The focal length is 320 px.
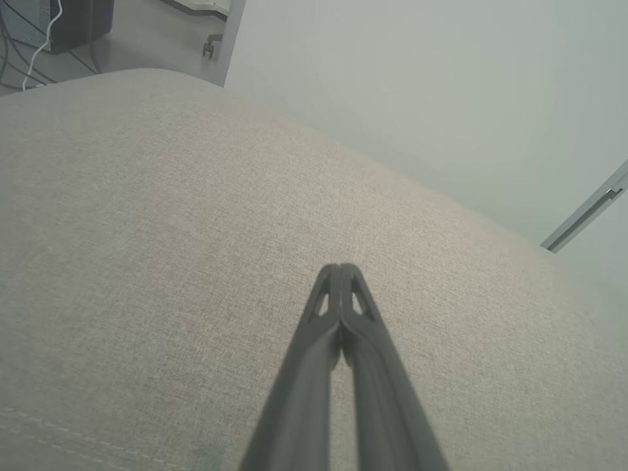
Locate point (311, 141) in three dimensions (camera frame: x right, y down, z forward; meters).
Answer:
(-0.004, -0.130, 0.446)

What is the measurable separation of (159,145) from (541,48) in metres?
0.741

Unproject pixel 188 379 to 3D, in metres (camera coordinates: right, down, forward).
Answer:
(-0.066, 0.076, 0.176)

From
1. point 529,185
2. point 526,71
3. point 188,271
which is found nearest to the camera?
point 188,271

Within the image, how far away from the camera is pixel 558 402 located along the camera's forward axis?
249 mm

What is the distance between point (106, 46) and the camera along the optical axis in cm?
155.7

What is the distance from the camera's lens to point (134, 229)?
22.3 centimetres

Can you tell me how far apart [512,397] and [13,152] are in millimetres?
413

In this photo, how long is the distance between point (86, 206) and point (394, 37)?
65.4 cm

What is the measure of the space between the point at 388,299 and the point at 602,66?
75.7cm

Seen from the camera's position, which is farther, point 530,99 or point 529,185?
point 529,185

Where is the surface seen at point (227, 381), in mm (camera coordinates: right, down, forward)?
(-47, 80, 181)

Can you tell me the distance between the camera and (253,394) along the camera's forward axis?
0.595ft

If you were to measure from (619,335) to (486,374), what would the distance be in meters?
0.295

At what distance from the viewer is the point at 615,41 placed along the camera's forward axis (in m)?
0.563

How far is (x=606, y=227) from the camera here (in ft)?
2.575

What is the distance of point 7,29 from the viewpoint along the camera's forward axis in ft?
3.500

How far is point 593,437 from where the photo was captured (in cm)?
23.9

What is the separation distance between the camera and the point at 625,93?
611 mm

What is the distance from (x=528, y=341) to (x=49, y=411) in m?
0.349

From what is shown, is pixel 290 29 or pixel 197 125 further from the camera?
pixel 290 29

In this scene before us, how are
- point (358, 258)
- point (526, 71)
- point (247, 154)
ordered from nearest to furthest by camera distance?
point (358, 258) < point (247, 154) < point (526, 71)

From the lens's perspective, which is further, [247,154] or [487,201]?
[487,201]
